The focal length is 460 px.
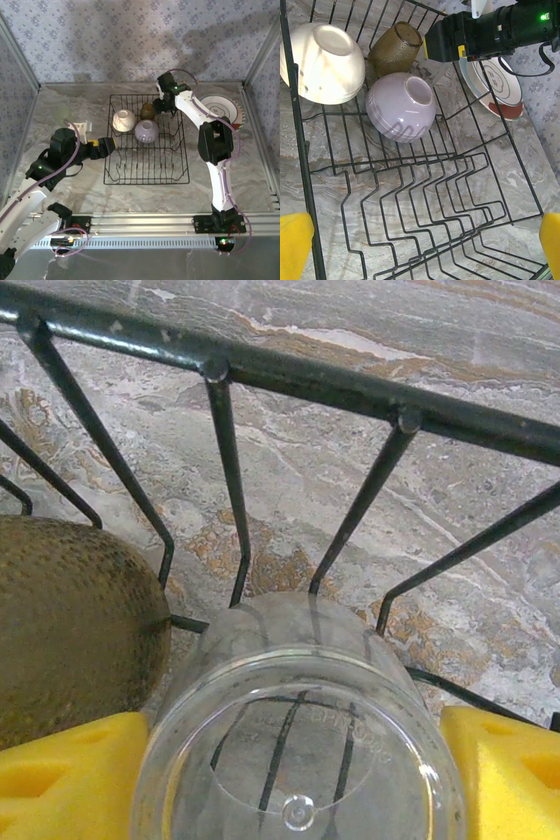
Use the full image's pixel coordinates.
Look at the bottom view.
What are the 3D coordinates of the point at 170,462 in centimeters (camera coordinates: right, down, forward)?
(-4.3, -3.8, 17.7)

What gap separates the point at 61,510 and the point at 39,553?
8.9 cm

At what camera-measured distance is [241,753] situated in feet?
0.274

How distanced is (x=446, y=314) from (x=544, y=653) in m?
0.139

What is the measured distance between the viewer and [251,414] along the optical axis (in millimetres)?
177

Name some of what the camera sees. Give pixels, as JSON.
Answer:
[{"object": "clear glass", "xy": [299, 735]}]

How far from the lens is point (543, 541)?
0.175 meters

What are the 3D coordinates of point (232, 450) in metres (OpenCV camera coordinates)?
(-0.008, -0.019, 0.077)

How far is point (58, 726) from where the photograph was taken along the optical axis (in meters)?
0.092

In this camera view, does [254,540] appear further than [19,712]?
Yes

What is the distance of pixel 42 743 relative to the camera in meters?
0.077

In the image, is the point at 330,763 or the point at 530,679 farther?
the point at 530,679

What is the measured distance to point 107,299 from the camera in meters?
0.179

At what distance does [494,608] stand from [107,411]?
0.169 meters

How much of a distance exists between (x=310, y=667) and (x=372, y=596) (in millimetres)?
103

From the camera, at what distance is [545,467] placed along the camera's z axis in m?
0.176

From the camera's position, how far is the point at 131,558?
0.132m

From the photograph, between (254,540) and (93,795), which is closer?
(93,795)
